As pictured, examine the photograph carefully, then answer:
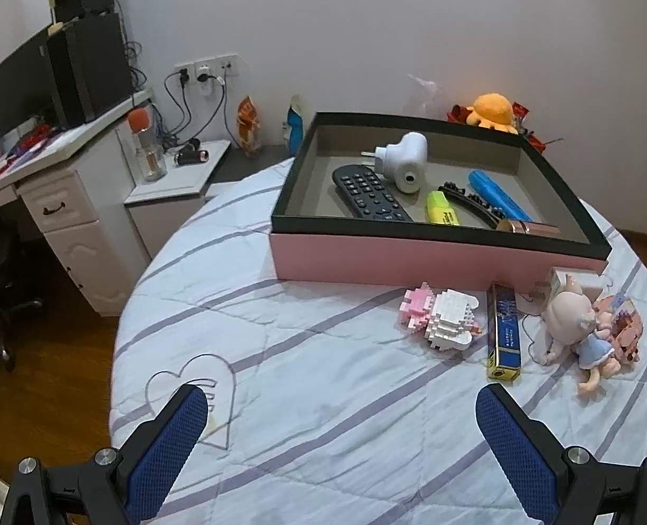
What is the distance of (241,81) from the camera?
1041 millimetres

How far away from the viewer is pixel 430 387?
18.5cm

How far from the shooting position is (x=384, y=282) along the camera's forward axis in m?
0.247

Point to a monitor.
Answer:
[22,85]

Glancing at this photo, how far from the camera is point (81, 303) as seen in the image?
120.3 centimetres

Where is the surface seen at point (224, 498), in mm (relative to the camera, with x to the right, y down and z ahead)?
(-57, 127, 137)

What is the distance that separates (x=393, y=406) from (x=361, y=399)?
0.065 feet

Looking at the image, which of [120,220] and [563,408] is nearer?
[563,408]

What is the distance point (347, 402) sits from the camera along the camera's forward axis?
7.10 inches

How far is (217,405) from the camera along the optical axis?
0.179 metres

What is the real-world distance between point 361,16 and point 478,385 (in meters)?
1.152

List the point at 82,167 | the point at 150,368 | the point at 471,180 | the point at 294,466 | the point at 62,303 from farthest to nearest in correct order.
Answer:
the point at 62,303 > the point at 82,167 > the point at 471,180 > the point at 150,368 > the point at 294,466

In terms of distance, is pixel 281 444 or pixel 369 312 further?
pixel 369 312

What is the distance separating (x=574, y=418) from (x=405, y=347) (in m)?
0.136

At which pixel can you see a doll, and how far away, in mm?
[577, 328], 170 mm

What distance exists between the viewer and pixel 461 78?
990mm

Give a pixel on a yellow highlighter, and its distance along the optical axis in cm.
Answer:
[442, 208], 28.9 cm

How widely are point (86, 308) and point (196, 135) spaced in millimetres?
902

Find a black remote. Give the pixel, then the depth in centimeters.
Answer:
[368, 194], 30.8 centimeters

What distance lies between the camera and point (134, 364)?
0.199 metres

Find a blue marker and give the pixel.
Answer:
(497, 198)

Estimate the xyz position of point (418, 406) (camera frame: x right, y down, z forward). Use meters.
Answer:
(0.057, 0.086, 0.176)
